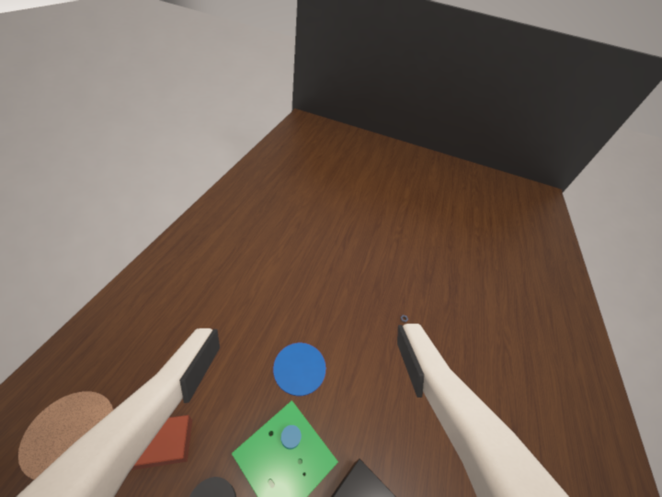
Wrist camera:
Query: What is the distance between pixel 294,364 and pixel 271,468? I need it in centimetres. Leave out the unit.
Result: 14.8
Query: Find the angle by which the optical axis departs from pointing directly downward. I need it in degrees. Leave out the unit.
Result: 42
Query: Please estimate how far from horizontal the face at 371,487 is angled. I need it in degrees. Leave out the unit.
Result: 0
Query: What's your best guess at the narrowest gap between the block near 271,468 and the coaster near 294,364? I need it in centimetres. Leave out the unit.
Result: 1.6
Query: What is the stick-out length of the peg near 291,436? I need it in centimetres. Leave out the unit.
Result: 1.2
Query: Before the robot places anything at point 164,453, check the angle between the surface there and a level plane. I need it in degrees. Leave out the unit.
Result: 0
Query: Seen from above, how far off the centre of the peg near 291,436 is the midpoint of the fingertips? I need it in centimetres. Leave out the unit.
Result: 2.8
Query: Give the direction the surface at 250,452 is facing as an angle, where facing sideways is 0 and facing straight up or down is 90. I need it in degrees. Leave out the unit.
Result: 90
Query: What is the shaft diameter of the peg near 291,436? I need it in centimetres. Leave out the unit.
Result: 2.6
